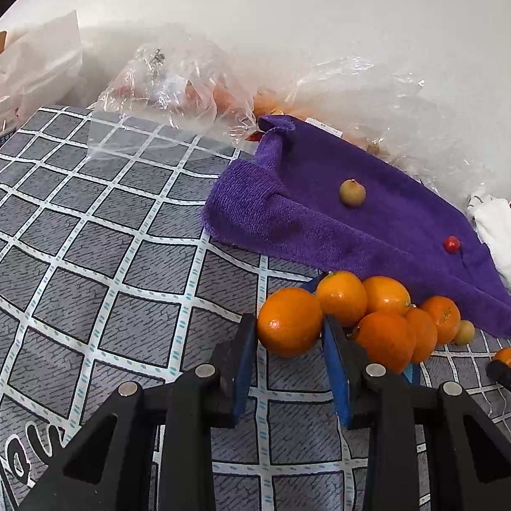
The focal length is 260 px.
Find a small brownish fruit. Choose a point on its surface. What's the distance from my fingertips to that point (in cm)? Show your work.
Where the fingertips would meet: at (288, 322), depth ≈ 13.1 cm
Small brownish fruit: at (352, 193), depth ≈ 24.7 cm
Ahead = object depth − fingertip depth = 24.7 − 13.1 = 11.6 cm
Right of the fingertips ≈ 6.3 cm
Down from the fingertips ≈ -9.5 cm
Total distance = √(ahead² + right² + down²) = √(11.6² + 6.3² + (-9.5)²) = 16.3 cm
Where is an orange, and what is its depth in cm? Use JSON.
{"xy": [289, 317], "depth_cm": 10.7}
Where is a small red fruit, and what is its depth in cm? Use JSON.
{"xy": [451, 245], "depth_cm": 30.1}
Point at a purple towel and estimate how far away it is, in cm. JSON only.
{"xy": [277, 205], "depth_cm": 15.4}
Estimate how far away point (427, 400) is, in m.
0.06
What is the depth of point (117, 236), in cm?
13.2
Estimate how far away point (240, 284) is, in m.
0.15
